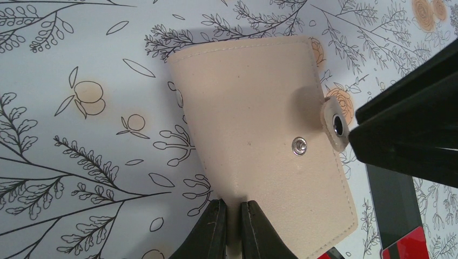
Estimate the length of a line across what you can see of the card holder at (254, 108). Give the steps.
True span ≈ 6.4 cm
Edges: (201, 169), (345, 123)
Apparent span = √((345 − 201)² + (169 − 123)²) = 151 px
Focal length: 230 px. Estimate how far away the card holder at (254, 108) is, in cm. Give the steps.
Distance = focal length × true span / apparent span = 230 × 6.4 / 151 = 9.7 cm
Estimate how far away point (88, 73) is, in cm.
8.9
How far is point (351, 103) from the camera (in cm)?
15.9
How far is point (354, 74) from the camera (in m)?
0.17
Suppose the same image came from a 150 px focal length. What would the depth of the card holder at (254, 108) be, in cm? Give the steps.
Distance = focal length × true span / apparent span = 150 × 6.4 / 151 = 6.4 cm
